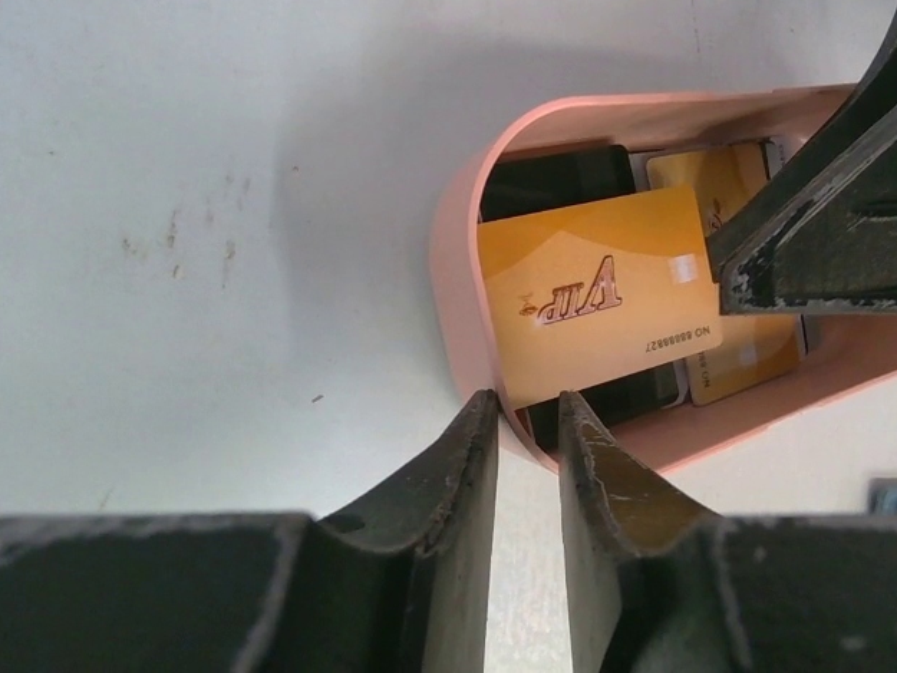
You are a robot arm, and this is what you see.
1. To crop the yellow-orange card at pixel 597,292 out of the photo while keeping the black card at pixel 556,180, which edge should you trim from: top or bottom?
bottom
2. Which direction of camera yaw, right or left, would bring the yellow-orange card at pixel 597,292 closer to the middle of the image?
right
